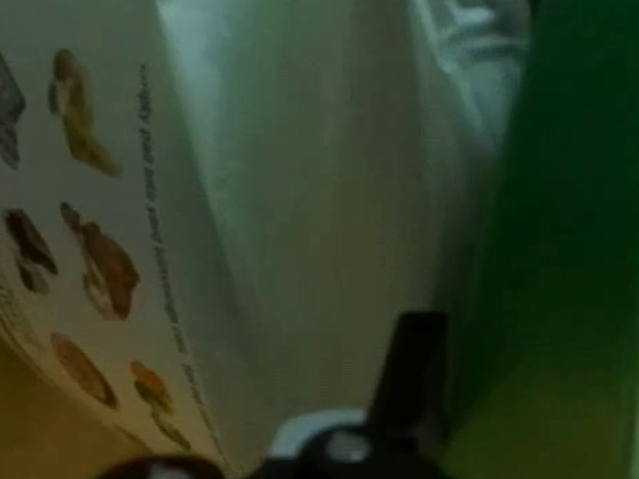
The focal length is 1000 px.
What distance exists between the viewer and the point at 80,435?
404mm

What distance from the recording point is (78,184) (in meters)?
0.234

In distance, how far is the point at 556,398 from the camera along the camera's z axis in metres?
0.153

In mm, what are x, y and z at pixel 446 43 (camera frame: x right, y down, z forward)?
(19, -29, 147)

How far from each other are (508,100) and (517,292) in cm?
2.9

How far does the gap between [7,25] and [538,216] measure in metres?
0.140

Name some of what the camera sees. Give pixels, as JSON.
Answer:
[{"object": "pale liner", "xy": [326, 56]}]

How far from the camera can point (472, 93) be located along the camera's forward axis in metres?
0.148

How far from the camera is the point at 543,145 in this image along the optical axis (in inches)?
5.64

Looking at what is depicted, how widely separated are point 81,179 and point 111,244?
0.050 feet

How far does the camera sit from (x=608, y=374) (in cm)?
14.8

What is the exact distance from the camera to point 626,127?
137mm

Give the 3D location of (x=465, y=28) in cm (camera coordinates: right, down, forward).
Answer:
(2.1, -3.1, 14.6)

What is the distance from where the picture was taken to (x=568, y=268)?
0.479 feet
